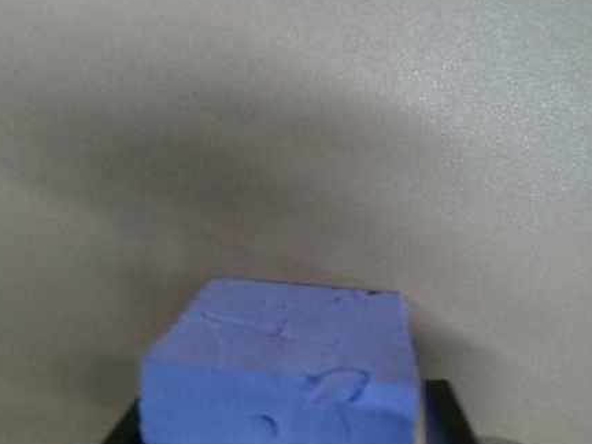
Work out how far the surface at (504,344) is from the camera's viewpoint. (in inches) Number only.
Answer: 6.5
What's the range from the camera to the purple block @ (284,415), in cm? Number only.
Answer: 11.9
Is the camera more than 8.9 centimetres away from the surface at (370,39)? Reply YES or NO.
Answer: YES
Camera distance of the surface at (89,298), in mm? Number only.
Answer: 179
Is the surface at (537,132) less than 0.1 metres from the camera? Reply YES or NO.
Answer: NO
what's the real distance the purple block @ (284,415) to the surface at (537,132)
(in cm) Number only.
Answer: 10.7
